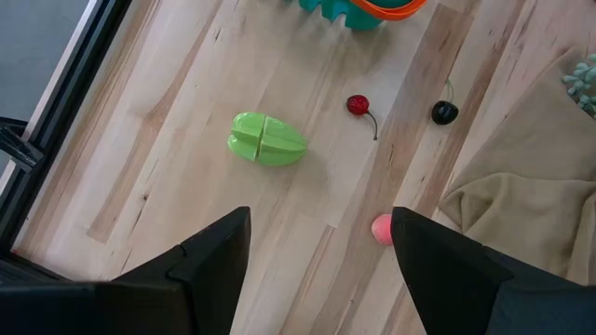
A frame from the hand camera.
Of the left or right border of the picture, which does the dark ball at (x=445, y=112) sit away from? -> left
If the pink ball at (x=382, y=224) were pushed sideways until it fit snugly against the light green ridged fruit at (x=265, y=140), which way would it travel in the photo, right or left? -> left
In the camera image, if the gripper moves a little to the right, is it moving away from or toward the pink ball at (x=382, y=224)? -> toward
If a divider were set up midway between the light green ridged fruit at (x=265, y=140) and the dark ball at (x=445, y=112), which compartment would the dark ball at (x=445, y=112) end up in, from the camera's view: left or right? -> right
